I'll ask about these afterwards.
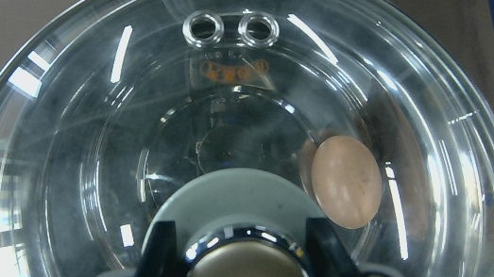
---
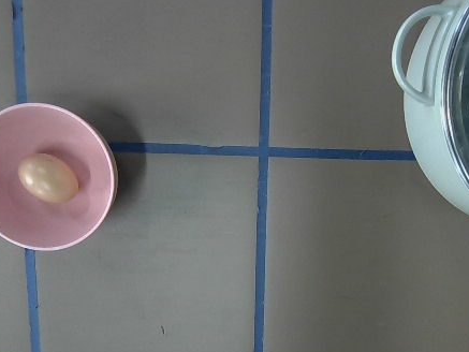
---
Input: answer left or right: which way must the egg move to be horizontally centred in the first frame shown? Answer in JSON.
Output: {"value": "left"}
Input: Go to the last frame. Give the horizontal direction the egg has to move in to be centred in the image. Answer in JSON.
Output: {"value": "right"}
